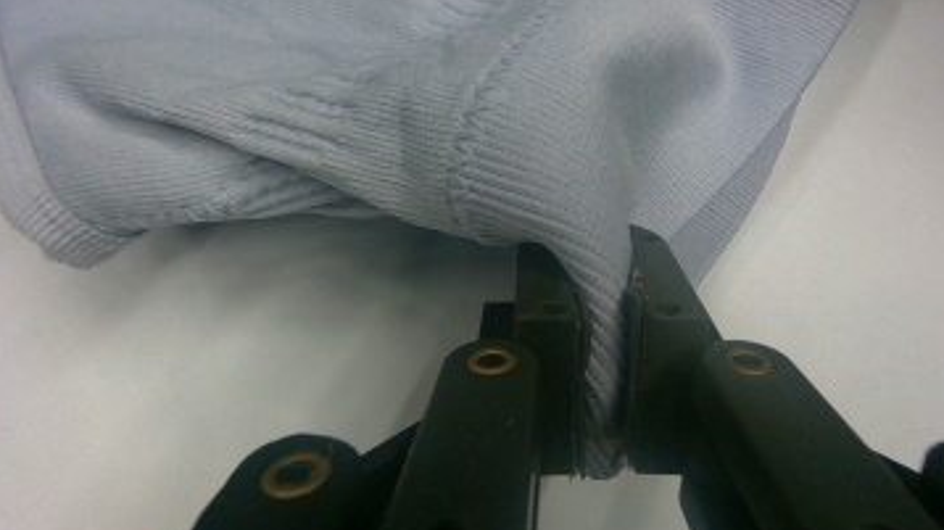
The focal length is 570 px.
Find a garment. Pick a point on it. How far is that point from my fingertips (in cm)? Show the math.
Where the fingertips would meet: pixel (581, 291), depth ≈ 11.4 cm
Garment: pixel (370, 96), depth ≈ 9.6 cm
Ahead = object depth - fingertip depth = 9.6 - 11.4 = -1.8 cm
Right of the fingertips ≈ -3.7 cm
Down from the fingertips ≈ -3.4 cm
Straight-line distance = √(ahead² + right² + down²) = √((-1.8)² + (-3.7)² + (-3.4)²) = 5.3 cm
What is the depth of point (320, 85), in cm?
9.9
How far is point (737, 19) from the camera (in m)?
0.134
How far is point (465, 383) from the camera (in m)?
0.069
